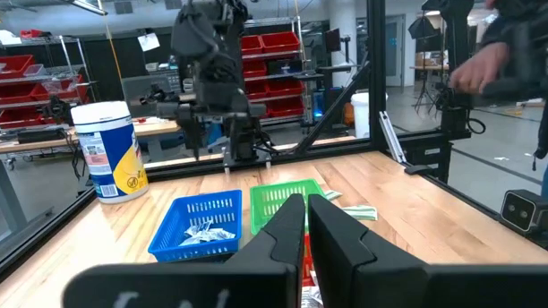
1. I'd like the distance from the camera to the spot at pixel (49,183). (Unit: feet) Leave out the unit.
9.9
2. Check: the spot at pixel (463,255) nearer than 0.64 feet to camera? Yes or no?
No
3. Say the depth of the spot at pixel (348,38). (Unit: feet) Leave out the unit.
11.7
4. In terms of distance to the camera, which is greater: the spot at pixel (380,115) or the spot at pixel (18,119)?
spot at pixel (18,119)
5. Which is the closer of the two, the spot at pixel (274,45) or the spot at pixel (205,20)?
spot at pixel (205,20)
